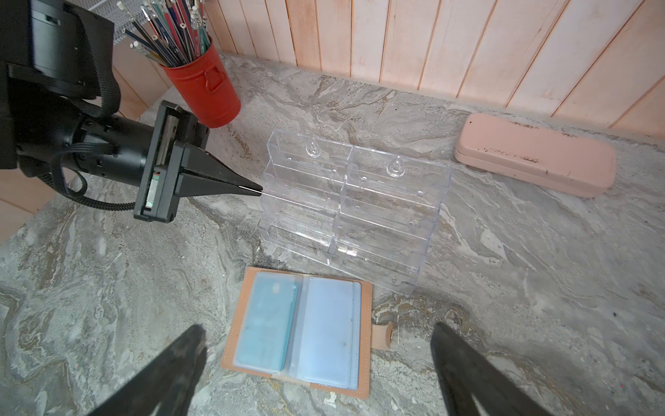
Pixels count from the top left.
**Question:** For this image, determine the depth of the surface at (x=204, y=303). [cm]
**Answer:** 29.8cm

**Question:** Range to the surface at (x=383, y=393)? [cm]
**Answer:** 23.1cm

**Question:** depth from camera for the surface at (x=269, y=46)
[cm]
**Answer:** 54.2cm

